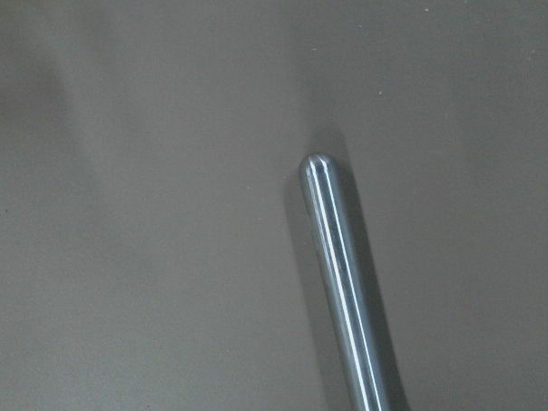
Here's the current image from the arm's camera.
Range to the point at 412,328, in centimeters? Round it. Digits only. 28
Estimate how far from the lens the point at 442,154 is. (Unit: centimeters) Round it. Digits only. 27
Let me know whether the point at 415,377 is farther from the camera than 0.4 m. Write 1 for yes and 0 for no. 0
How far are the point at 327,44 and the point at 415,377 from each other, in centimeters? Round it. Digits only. 22
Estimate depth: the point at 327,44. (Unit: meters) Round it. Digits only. 0.26
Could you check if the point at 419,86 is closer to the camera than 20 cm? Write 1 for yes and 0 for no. 0
